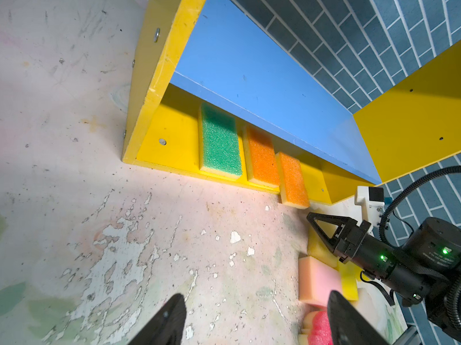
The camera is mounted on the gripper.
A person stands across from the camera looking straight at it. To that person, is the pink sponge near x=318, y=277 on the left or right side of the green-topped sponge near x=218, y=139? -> Left.
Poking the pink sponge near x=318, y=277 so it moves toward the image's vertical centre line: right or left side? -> Right.
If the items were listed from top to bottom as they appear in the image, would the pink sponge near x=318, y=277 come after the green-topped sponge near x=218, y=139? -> Yes.
